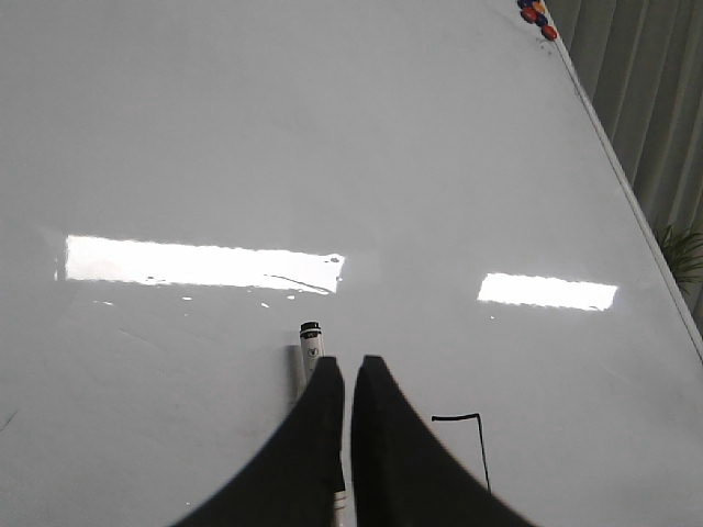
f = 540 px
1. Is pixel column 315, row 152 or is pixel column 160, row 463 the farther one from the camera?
pixel column 315, row 152
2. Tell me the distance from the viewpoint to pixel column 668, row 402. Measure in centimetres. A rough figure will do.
57
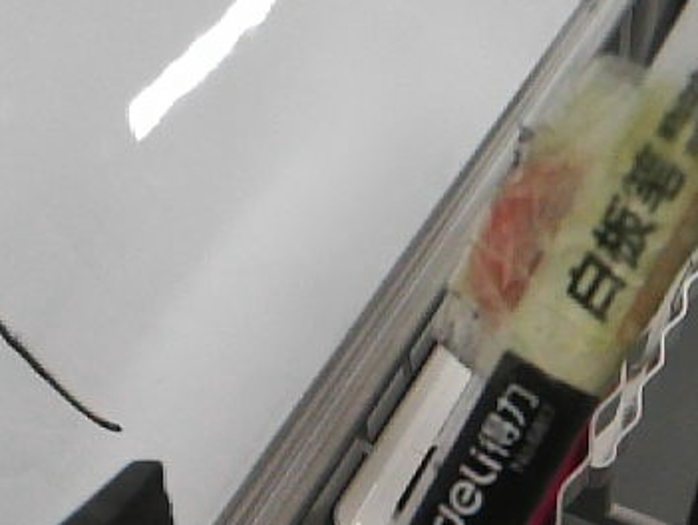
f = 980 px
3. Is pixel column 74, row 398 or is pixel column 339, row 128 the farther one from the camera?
pixel column 339, row 128
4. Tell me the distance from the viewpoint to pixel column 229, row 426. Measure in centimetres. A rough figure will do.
27
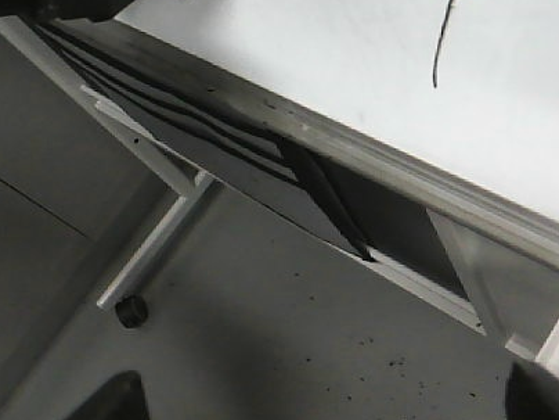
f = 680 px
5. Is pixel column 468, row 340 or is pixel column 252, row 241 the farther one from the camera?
pixel column 252, row 241
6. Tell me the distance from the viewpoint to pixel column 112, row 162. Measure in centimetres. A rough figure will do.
130
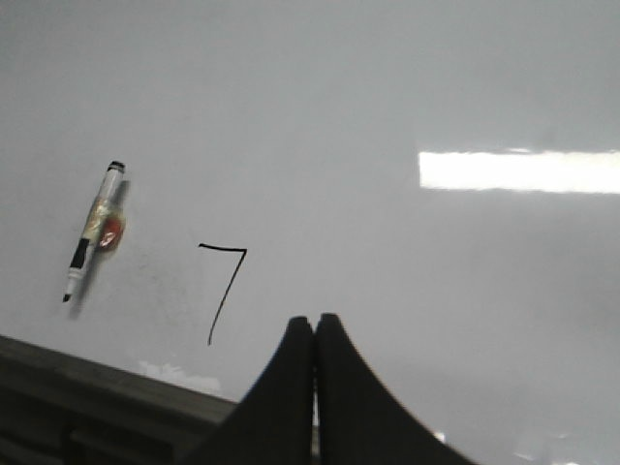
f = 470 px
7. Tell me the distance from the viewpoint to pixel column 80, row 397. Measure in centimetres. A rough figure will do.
42
